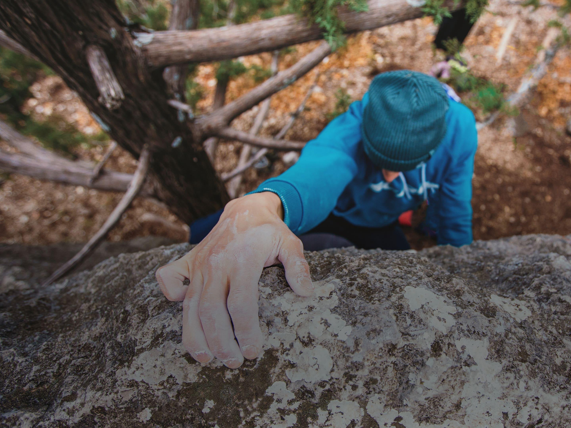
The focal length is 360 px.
the blue hoodie camera distance (meters): 0.77
